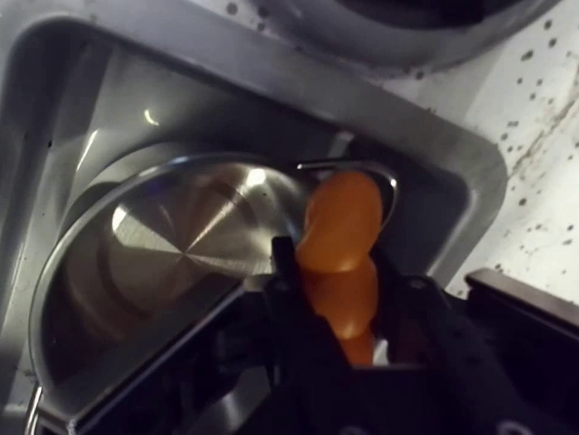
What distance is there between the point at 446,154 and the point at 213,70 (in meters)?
0.083

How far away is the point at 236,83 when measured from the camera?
0.120 meters

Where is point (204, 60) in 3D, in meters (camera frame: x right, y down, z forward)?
(-0.022, -0.041, 0.115)

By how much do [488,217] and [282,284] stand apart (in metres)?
0.091

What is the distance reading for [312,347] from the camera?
0.310 feet

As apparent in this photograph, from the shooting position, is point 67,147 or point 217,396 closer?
point 217,396

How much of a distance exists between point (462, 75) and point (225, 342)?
0.357 feet

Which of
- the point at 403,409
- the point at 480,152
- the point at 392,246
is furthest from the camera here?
the point at 392,246

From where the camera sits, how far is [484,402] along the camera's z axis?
0.078 meters

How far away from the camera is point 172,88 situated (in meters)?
0.166

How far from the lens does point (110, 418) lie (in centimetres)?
7.8

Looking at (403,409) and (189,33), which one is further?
(189,33)

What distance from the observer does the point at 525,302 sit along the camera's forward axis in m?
0.119

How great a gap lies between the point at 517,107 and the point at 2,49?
0.509 ft

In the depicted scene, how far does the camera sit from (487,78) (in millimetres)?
147

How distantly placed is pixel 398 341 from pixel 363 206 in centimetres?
4.2

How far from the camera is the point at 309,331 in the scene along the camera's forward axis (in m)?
0.100

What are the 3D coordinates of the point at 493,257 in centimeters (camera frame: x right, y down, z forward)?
(8.2, 1.6, 18.6)

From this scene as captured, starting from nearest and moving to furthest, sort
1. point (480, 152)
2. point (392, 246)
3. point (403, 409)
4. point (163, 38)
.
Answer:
point (403, 409) < point (163, 38) < point (480, 152) < point (392, 246)

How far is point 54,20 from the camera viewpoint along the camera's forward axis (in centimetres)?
10.1

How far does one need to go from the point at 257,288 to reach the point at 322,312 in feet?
0.065

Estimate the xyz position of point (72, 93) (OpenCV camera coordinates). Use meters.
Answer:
(-0.078, -0.045, 0.154)

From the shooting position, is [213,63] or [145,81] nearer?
[213,63]
